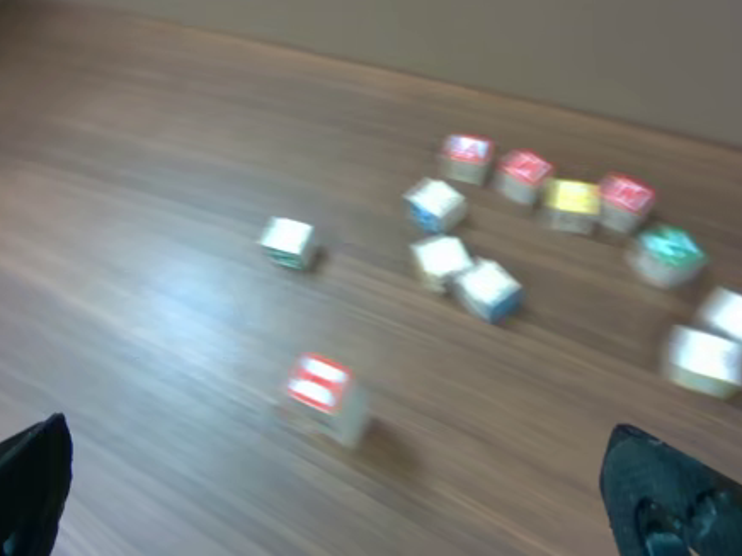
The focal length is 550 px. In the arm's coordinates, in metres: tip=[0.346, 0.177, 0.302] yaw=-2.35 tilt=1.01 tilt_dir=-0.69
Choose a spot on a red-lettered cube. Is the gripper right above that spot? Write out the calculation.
Red-lettered cube: at (468, 148)
Spot straight below the gripper: below the image
Offset right in the image ≈ 0.077 m
Offset up in the image ≈ 0.323 m
Image right, in the arm's axes = (cos(yaw), sin(yaw)) = (cos(-2.35), sin(-2.35)) = (-0.703, -0.711)
Image up, in the arm's axes = (-sin(yaw), cos(yaw)) = (0.711, -0.703)
Move = offset right * image right + offset up * image up = 0.077 * (-0.703, -0.711) + 0.323 * (0.711, -0.703) = (0.176, -0.282) m
New position = tip + move = (0.346, 0.177) + (0.176, -0.282) = (0.522, -0.105) m
Length of the move = sqrt(0.176^2 + (-0.282)^2) = 0.332 m
Lined up (within 0.02 m)? 0.332 >= 0.02, so no
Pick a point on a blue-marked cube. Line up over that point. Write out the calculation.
Blue-marked cube: at (487, 289)
Spot straight below the gripper: below the image
Offset right in the image ≈ 0.073 m
Offset up in the image ≈ 0.181 m
Image right, in the arm's axes = (cos(yaw), sin(yaw)) = (cos(-2.35), sin(-2.35)) = (-0.703, -0.711)
Image up, in the arm's axes = (-sin(yaw), cos(yaw)) = (0.711, -0.703)
Move = offset right * image right + offset up * image up = 0.073 * (-0.703, -0.711) + 0.181 * (0.711, -0.703) = (0.077, -0.179) m
New position = tip + move = (0.346, 0.177) + (0.077, -0.179) = (0.423, -0.002) m
Length of the move = sqrt(0.077^2 + (-0.179)^2) = 0.195 m
Lined up before moving (within 0.02 m)? 0.195 >= 0.02, so no
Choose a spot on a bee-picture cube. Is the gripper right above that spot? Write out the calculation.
Bee-picture cube: at (434, 199)
Spot straight below the gripper: below the image
Offset right in the image ≈ 0.042 m
Offset up in the image ≈ 0.269 m
Image right, in the arm's axes = (cos(yaw), sin(yaw)) = (cos(-2.35), sin(-2.35)) = (-0.703, -0.711)
Image up, in the arm's axes = (-sin(yaw), cos(yaw)) = (0.711, -0.703)
Move = offset right * image right + offset up * image up = 0.042 * (-0.703, -0.711) + 0.269 * (0.711, -0.703) = (0.162, -0.219) m
New position = tip + move = (0.346, 0.177) + (0.162, -0.219) = (0.508, -0.042) m
Length of the move = sqrt(0.162^2 + (-0.219)^2) = 0.272 m
Lined up (within 0.02 m)? 0.272 >= 0.02, so no
